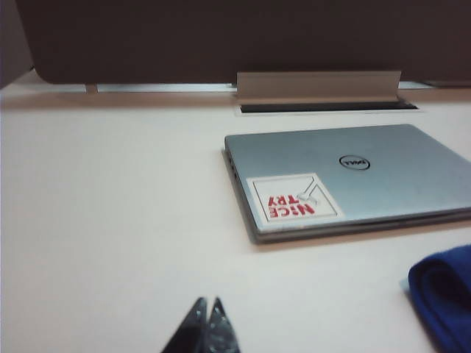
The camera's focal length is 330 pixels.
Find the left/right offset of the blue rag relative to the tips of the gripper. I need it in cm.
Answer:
right: 17.7 centimeters
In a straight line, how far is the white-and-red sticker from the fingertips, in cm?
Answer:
29.5 centimeters
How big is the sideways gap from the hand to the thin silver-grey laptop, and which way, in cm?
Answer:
right: 9.5 centimeters
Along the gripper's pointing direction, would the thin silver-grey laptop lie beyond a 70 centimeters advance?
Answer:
nope
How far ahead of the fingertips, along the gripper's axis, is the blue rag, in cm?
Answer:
14.6 centimeters
